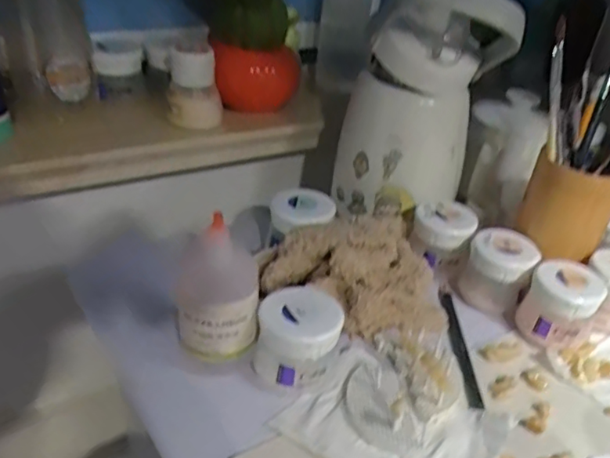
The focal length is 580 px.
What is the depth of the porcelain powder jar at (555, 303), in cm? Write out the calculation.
Edges: (581, 263), (542, 347)
True size: about 6.8 cm
Size in the image = sqrt((581 - 542)^2 + (347 - 263)^2) = 93 px
Depth = focal length * true size / size in the image = 580 * 6.8 / 93 = 42.4 cm
